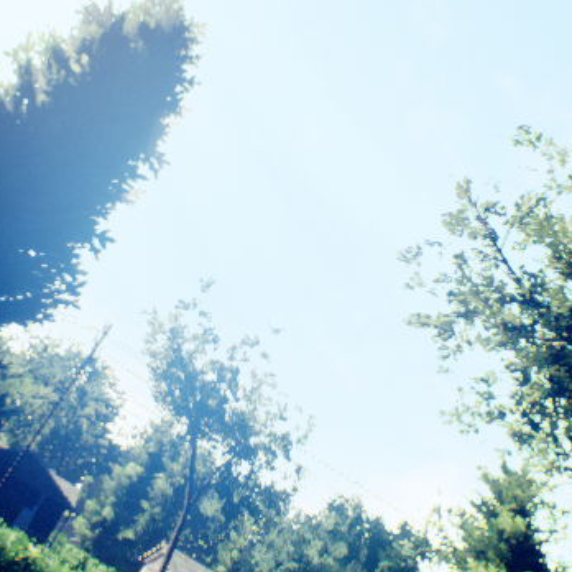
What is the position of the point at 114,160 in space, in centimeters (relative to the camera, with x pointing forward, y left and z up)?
(1625, 559, 413)

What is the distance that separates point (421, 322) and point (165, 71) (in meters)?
16.3

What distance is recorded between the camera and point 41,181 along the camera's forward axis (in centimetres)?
1372

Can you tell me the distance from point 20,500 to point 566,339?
4412cm

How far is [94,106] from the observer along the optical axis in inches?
625

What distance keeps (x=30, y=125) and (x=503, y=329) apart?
59.2 feet

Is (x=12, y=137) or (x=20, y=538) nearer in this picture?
(x=12, y=137)

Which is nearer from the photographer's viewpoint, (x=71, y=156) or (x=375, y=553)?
(x=71, y=156)

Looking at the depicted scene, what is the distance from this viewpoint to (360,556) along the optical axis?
7179 centimetres

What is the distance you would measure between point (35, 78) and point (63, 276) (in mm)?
6976

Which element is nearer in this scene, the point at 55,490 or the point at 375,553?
the point at 55,490

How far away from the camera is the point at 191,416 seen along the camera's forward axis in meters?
40.2

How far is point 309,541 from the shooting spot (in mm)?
76142

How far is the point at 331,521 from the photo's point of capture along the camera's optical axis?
262 ft

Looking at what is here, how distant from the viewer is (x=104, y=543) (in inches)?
3060

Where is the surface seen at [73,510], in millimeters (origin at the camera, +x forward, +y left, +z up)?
(41872, 17068, -17530)

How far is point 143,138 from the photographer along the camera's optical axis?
18.2m

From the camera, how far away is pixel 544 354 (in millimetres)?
18630

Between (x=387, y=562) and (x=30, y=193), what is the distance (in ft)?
231

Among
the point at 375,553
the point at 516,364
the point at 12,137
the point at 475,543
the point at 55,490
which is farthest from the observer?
the point at 375,553

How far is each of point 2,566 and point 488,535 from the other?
23.0m

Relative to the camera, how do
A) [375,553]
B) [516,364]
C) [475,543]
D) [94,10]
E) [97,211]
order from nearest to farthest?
[97,211], [94,10], [516,364], [475,543], [375,553]

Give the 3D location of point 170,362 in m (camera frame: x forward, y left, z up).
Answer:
(42.68, 9.61, -5.96)
